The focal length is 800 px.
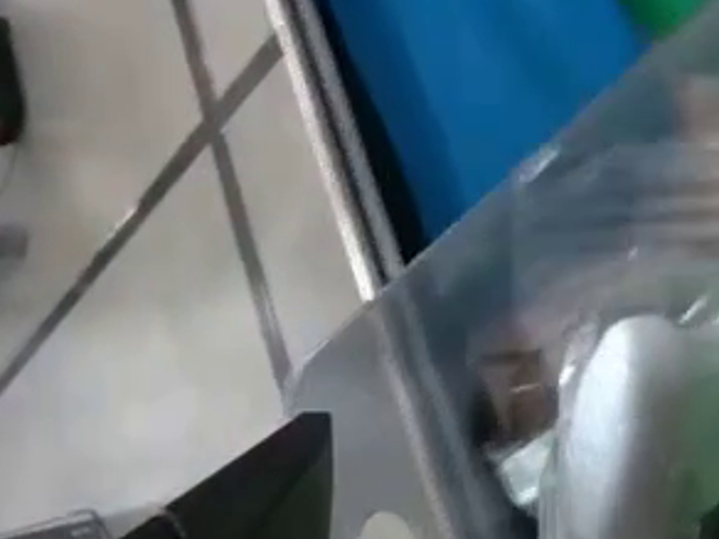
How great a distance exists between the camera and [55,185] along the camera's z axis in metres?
3.049

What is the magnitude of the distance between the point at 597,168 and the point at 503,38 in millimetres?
120

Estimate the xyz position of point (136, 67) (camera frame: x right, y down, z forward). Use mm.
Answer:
(-661, -601, 2488)

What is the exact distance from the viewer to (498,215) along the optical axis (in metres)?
0.162

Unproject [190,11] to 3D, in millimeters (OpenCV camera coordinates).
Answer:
(-446, -689, 2219)

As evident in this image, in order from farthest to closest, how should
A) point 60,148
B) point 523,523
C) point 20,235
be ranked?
point 20,235 > point 60,148 > point 523,523

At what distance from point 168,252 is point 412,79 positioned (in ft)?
7.054

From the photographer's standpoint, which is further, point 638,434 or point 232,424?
point 232,424

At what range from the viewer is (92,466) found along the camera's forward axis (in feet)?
9.392

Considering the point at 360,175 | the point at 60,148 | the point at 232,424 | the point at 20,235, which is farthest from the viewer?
the point at 20,235

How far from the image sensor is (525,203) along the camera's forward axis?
6.30 inches

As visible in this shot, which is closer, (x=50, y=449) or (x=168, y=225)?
(x=168, y=225)

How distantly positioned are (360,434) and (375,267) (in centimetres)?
8.2

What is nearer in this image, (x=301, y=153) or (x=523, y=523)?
(x=523, y=523)

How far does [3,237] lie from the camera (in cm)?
336.6

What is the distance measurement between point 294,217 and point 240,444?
0.632m

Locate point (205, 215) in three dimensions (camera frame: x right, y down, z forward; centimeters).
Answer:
(-40.7, -14.2, 219.0)

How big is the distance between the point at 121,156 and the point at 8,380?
4.815 feet

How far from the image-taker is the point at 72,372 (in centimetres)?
298.1

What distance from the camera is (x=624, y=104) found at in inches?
5.46

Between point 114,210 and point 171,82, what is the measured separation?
53.3 centimetres

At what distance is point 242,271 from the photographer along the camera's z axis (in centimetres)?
205.0

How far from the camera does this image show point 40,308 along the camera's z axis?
320.7cm
